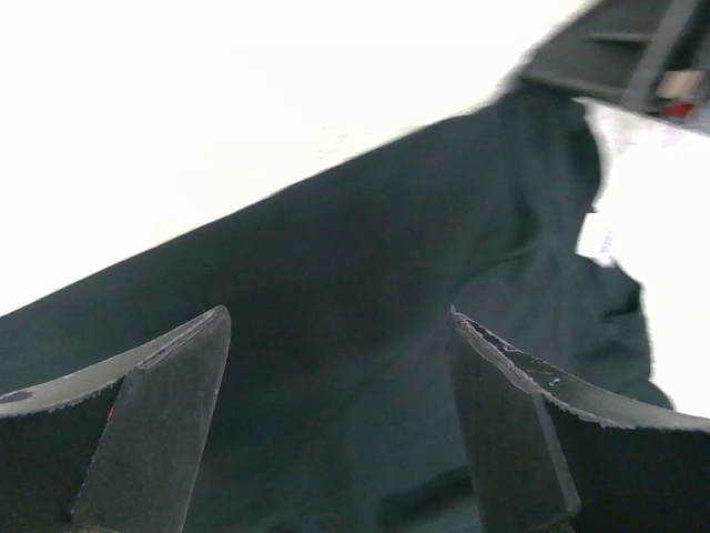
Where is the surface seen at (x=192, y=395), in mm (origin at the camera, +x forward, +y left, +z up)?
(117, 44, -34)

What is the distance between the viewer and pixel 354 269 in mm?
214

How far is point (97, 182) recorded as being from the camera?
17.0 centimetres

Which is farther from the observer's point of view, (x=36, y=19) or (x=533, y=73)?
(x=533, y=73)

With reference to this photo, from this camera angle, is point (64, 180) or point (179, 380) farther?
point (64, 180)

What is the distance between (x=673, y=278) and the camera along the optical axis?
359mm

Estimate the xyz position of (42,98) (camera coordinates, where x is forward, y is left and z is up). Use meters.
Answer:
(0.160, 0.116, 0.064)

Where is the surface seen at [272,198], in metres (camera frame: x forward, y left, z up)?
(0.201, 0.038, 0.033)

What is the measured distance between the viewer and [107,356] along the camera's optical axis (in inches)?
6.77

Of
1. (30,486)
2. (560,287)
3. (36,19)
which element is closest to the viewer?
(30,486)

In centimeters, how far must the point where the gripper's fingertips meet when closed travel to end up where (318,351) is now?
5.6

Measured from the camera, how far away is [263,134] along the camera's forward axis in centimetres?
19.9

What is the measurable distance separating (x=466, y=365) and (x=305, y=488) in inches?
4.73

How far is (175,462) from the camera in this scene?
0.107 meters

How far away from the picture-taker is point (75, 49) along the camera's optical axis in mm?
165

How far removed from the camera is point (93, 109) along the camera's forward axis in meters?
0.168

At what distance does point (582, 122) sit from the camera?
0.976 ft

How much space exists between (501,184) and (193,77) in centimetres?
17.6

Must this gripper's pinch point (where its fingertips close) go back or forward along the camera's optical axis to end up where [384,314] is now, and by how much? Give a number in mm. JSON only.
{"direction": "forward", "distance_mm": 64}

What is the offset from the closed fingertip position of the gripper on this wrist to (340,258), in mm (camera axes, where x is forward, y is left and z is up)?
(67, 1, 23)

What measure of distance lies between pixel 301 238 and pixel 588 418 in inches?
6.28

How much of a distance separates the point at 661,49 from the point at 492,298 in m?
0.137

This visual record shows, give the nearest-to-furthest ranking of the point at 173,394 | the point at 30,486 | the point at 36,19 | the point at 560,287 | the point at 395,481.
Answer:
the point at 30,486 < the point at 173,394 < the point at 36,19 < the point at 395,481 < the point at 560,287

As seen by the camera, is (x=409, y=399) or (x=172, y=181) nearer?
(x=172, y=181)

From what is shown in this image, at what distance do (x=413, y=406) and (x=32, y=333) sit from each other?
0.553 ft

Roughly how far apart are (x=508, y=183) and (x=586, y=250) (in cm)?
9.3

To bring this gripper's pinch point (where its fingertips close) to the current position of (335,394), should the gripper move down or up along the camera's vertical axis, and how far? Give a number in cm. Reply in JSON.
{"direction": "down", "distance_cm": 4.2}
